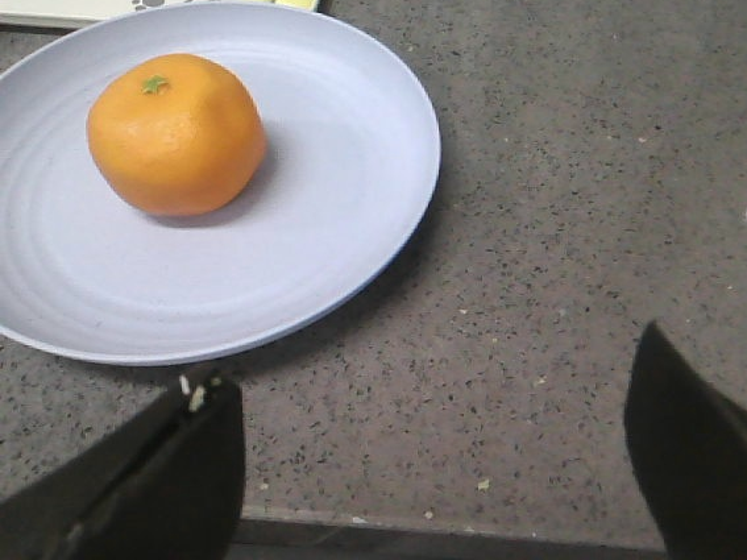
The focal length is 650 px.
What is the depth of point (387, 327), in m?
0.275
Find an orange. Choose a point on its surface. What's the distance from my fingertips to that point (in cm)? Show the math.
Where the fingertips would meet: at (434, 406), depth ≈ 11.7 cm
Orange: at (177, 139), depth ≈ 26.5 cm
Forward = object depth - fingertip depth = 26.5 - 11.7 = 14.8 cm
Right of the fingertips ≈ -10.1 cm
Down from the fingertips ≈ -6.8 cm
Straight-line distance = sqrt(forward^2 + right^2 + down^2) = sqrt(14.8^2 + (-10.1)^2 + (-6.8)^2) = 19.2 cm
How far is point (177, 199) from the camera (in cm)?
27.5
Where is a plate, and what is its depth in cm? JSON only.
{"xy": [112, 283], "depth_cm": 28.5}
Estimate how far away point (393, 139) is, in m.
0.327
